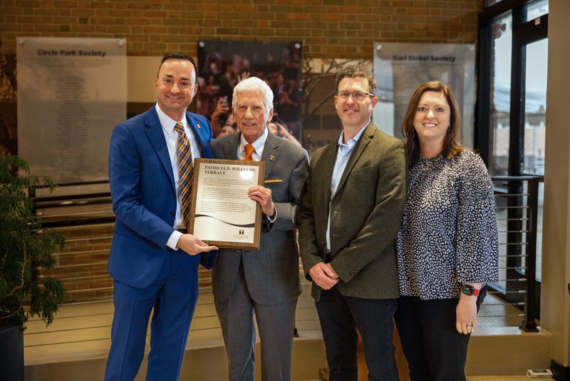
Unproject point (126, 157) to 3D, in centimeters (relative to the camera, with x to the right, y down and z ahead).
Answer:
(-71, -15, 244)

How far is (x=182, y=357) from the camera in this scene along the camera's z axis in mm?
2672

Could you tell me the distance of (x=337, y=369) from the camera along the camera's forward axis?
2562 millimetres

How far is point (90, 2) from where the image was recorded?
5191 mm

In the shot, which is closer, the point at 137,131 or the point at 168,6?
the point at 137,131

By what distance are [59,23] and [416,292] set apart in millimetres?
4431

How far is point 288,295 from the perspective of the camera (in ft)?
8.31

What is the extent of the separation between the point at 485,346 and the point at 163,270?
101 inches

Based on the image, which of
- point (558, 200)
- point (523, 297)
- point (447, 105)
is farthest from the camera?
point (523, 297)

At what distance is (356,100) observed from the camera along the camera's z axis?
2.41 metres

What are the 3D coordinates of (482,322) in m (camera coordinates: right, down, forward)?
(1.64, 1.10, 4.52)

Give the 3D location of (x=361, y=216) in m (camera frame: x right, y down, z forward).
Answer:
(0.34, 0.11, 2.39)

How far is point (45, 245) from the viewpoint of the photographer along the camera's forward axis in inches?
129

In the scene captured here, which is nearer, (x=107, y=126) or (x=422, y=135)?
(x=422, y=135)

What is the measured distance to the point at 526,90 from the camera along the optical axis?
4.94m

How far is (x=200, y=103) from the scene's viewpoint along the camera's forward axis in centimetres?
528

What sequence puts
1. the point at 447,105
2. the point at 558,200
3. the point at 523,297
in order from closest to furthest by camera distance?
the point at 447,105 → the point at 558,200 → the point at 523,297

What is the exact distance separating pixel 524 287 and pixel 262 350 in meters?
3.23

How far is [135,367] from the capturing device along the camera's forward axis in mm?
2545

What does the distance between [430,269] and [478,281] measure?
193 millimetres

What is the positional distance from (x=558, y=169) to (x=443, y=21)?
2.43 metres

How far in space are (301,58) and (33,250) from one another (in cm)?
317

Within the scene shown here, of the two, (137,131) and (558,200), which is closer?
(137,131)
